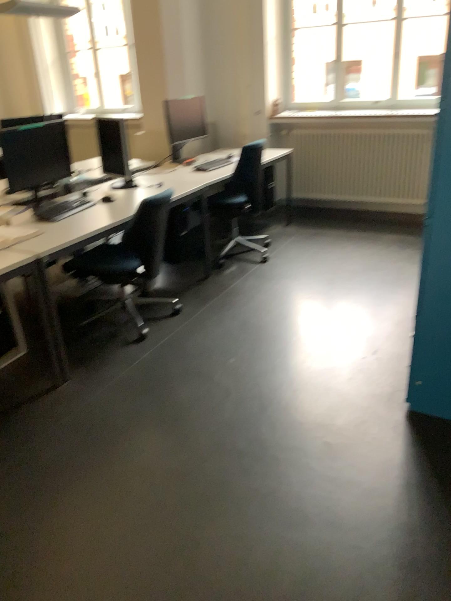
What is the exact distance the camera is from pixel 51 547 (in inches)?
68.0

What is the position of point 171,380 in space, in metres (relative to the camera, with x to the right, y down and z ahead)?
(-0.28, 0.45, 2.60)

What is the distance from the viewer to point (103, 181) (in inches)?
135

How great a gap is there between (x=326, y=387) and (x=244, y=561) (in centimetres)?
102

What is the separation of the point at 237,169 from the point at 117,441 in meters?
2.52

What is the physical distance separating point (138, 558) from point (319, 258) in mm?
2836

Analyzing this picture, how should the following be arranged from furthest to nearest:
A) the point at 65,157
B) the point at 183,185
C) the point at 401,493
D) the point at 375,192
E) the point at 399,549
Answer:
the point at 375,192, the point at 183,185, the point at 65,157, the point at 401,493, the point at 399,549

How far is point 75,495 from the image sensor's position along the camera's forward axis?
1.92 metres

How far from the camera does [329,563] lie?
162 cm

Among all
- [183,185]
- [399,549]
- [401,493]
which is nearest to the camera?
[399,549]

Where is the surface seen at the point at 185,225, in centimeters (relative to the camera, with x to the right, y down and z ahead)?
(-30, -52, 382)

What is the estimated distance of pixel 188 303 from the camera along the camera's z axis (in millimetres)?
3443

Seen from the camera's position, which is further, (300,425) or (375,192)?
(375,192)

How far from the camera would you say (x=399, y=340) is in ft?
9.34

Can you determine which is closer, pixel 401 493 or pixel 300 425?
pixel 401 493

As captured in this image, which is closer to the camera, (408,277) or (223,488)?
(223,488)

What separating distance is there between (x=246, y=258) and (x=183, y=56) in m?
2.04

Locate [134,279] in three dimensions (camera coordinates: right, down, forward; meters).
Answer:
(-0.56, -0.09, 3.11)

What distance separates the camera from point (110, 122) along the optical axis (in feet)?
11.4

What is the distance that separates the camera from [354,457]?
2.03 metres

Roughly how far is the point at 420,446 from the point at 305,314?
1.26 m

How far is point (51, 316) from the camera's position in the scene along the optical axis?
2590mm

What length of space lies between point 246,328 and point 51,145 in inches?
64.1
